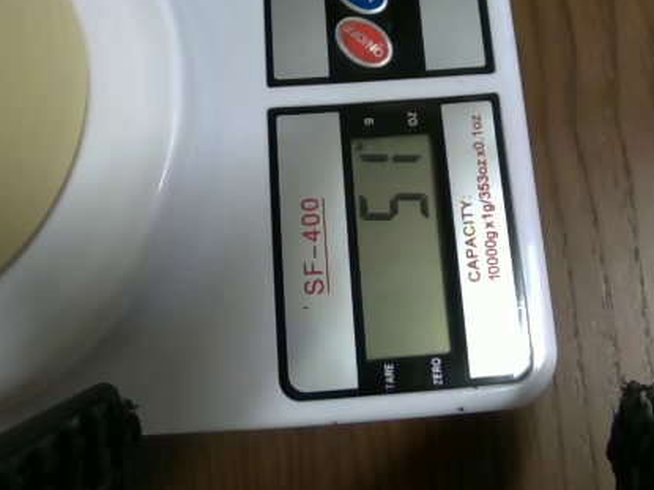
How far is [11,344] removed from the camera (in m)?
0.115

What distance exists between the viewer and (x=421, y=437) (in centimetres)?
12.5

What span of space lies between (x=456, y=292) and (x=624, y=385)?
0.162 ft

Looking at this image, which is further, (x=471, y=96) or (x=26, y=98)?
(x=471, y=96)

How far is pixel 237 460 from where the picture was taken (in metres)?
0.133

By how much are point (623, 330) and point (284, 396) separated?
3.28 inches

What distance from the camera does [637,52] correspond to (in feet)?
0.426

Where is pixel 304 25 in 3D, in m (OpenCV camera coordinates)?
(-0.005, -0.055, 0.128)

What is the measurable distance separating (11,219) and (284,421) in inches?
2.59

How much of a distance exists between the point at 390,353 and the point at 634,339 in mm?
62

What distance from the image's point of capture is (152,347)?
11.9 cm

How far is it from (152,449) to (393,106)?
0.349ft

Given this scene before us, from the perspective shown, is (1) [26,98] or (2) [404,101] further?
(2) [404,101]

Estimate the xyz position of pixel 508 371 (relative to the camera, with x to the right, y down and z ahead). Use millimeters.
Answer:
(40, 28, 109)

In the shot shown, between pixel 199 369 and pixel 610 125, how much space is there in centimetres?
11.9

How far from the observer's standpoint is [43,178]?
0.103 m

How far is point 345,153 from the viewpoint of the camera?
121 mm

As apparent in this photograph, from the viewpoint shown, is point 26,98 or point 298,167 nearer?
point 26,98

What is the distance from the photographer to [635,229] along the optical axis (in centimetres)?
12.3

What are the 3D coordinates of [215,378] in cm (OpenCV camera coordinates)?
(-2.4, 2.9, 11.5)

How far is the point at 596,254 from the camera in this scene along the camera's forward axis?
124mm
